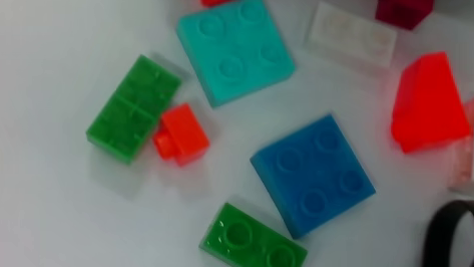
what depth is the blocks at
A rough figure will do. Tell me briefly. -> 8 in, roughly.
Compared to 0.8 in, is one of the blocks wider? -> yep
